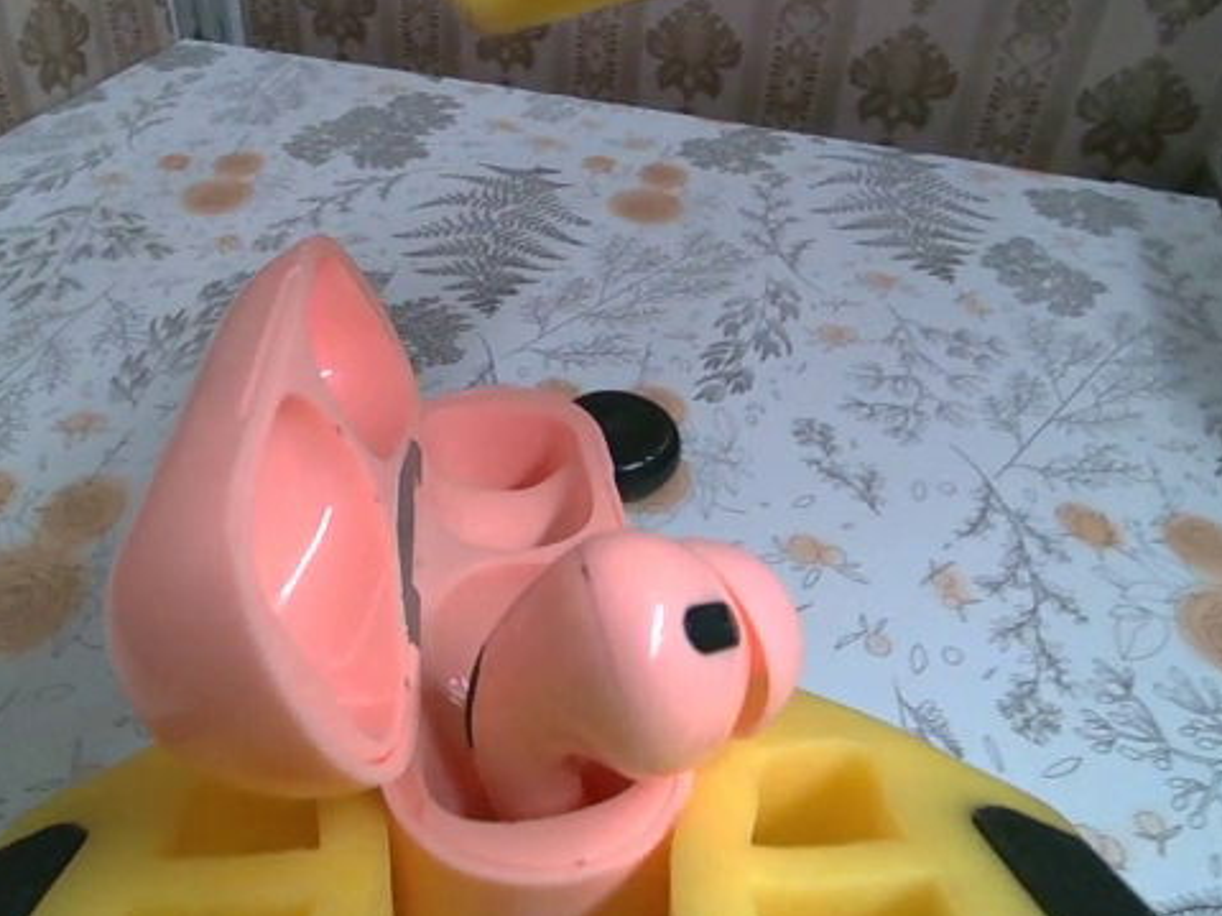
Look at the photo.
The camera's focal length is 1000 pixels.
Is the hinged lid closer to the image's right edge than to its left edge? no
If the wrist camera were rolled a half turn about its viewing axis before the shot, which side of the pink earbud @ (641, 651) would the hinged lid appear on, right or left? right
